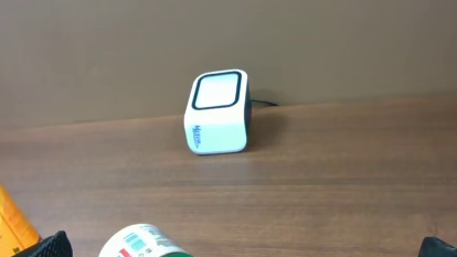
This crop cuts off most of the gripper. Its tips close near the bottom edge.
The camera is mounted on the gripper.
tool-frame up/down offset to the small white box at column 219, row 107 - 122 mm down
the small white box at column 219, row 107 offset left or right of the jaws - 38 mm left
